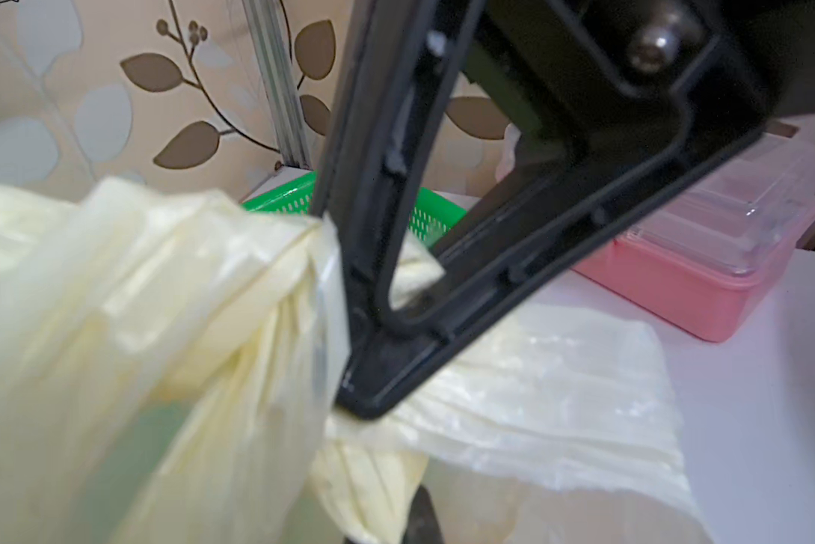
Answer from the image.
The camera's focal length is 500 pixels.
- Would the gripper have to move left or right to meet the pink box seen at [703, 258]?
= right
